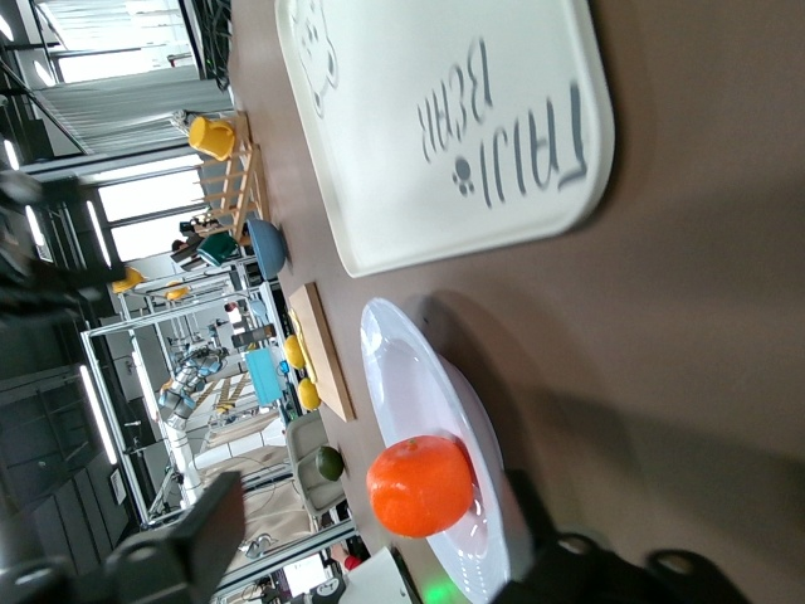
Hey, the gripper's getting a bit close to the orange @ x=420, y=478 — which way should it scoot sideways to line up?
Answer: Right
If the goal is alignment with the plate @ x=420, y=393, is the correct sideways move for the gripper right or left?
Answer: Right
